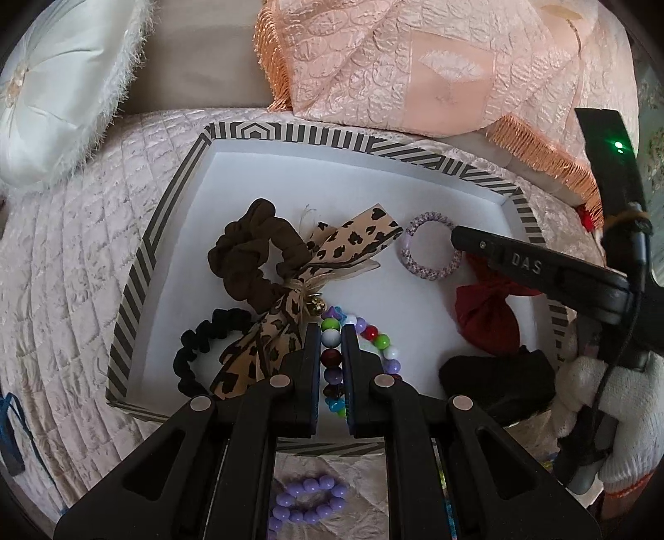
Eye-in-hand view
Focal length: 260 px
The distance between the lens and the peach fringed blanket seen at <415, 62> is 202 mm.
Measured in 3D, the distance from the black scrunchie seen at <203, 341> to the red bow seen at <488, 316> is 192 mm.
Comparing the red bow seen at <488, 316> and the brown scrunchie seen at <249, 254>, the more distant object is the red bow.
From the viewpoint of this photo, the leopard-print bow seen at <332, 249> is 149 mm away.
